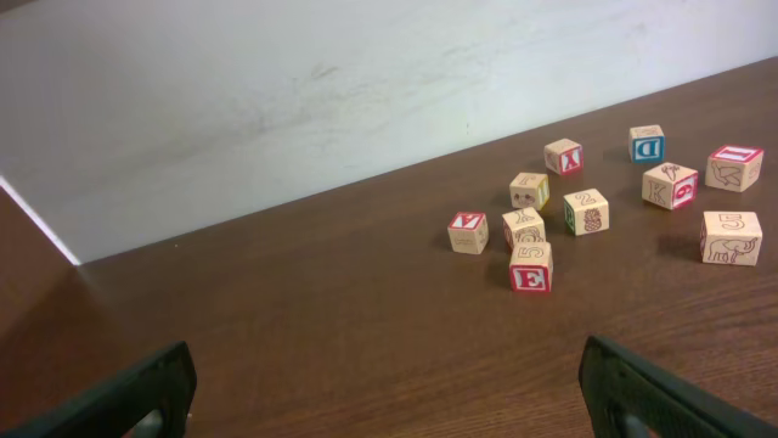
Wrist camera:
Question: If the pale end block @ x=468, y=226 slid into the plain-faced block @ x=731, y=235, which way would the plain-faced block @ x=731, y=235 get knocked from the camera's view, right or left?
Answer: Right.

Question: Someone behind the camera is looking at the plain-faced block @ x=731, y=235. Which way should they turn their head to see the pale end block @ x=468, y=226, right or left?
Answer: Left.

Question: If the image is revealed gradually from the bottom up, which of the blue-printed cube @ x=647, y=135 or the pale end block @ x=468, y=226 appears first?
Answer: The pale end block.

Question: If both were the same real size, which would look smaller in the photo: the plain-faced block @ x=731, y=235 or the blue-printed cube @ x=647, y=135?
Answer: The blue-printed cube.

